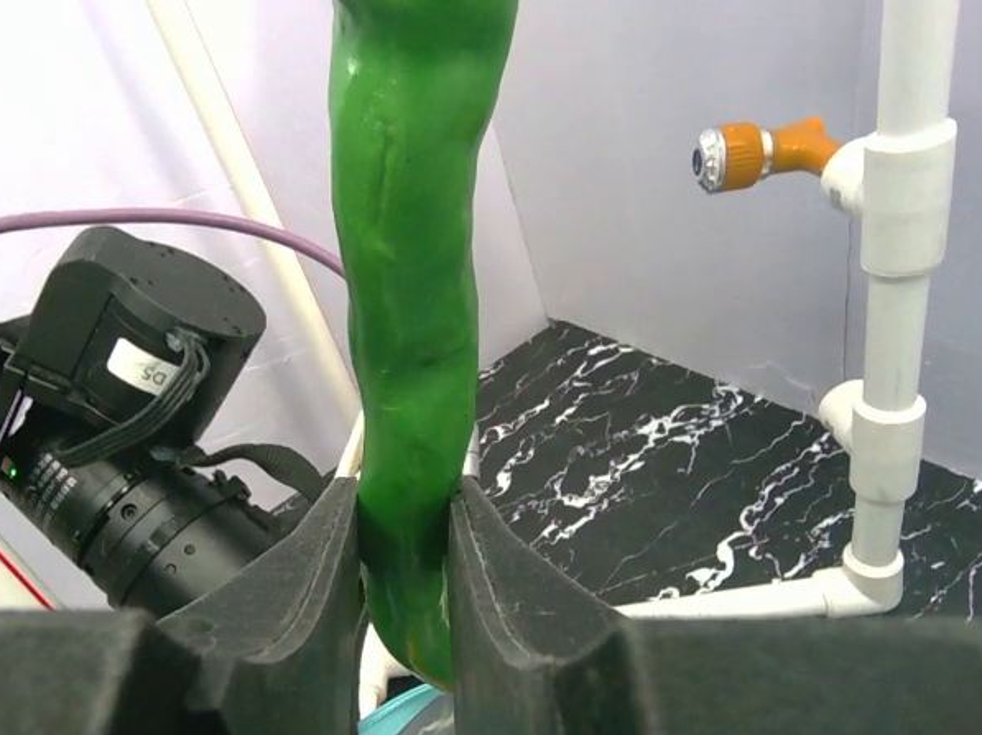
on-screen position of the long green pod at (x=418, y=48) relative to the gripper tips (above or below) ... above
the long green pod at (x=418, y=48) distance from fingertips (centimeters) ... 9
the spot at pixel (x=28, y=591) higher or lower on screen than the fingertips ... lower
